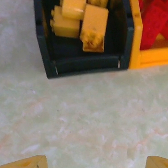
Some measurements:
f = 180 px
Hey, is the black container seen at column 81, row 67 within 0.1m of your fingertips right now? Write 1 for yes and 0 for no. 0
